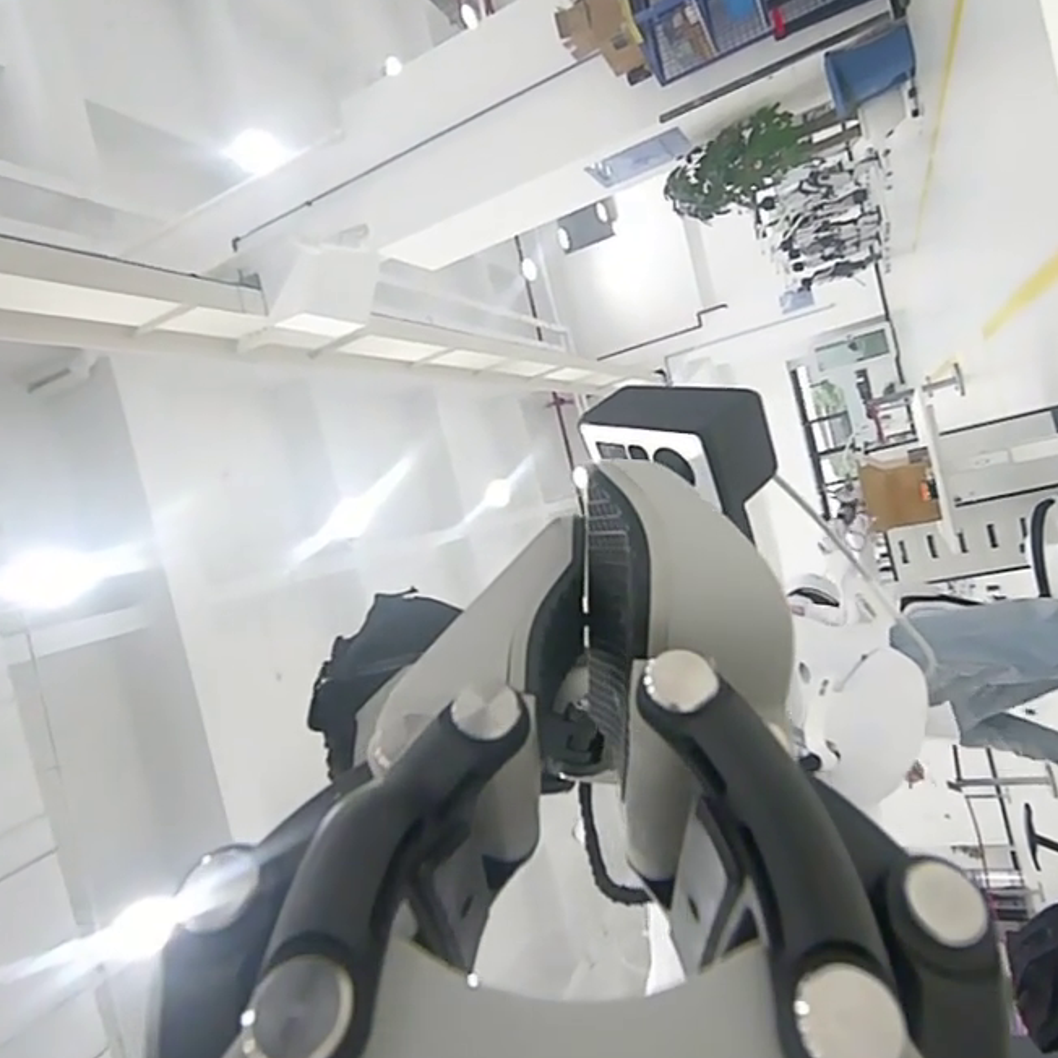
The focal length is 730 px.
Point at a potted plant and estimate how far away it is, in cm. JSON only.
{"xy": [768, 143], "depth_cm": 526.7}
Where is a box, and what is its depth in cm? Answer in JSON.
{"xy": [898, 494], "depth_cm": 274.3}
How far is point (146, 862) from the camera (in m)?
4.12
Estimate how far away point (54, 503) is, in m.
4.37
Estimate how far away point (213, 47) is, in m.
4.92
